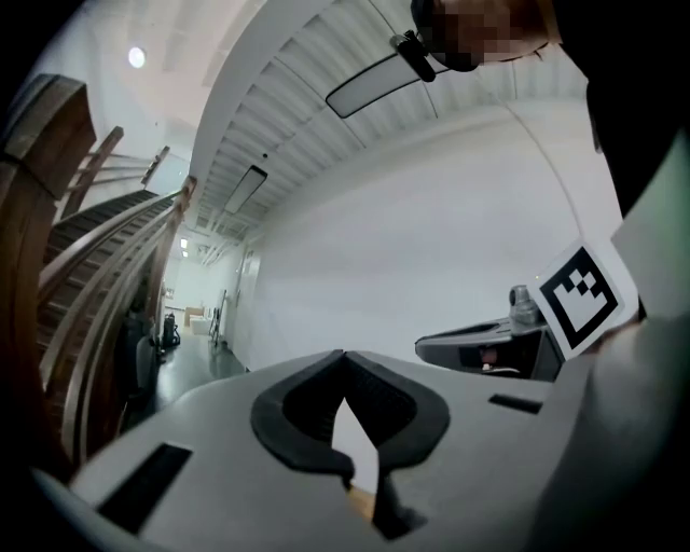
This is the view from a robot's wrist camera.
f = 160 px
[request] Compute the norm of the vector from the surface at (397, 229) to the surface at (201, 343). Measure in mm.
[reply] 3843 millimetres
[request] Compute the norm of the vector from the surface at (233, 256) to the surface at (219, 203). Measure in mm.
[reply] 1472 millimetres
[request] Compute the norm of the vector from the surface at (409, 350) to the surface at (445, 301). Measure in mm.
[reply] 296 millimetres
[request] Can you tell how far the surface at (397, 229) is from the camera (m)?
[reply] 0.944 metres
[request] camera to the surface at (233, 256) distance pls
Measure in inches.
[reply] 138.4 inches
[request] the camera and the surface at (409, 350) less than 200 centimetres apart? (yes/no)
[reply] Yes
